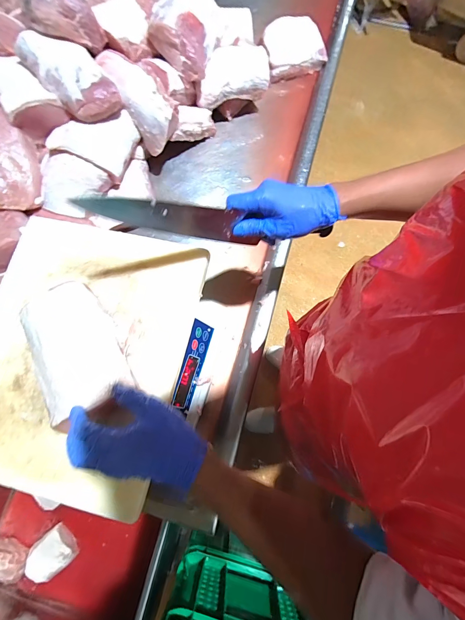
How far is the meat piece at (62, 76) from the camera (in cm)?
56.3
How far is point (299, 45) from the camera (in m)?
0.731
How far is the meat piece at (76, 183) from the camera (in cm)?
59.1
